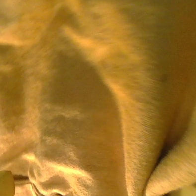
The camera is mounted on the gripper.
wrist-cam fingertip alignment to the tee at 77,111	0.7 centimeters to the left, 2.9 centimeters up
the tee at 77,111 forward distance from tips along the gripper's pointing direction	1.6 centimeters
